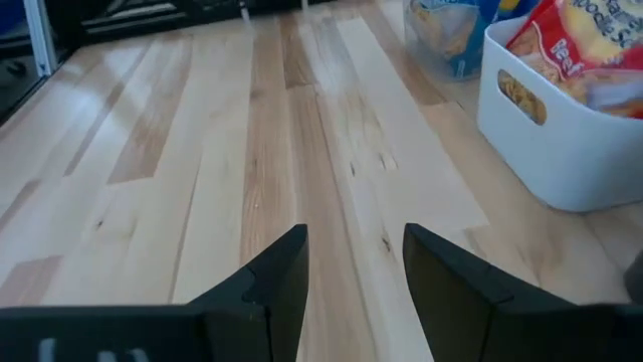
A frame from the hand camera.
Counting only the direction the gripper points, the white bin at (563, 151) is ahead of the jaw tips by 9.7 centimetres.
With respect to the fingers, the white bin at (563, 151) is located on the right.
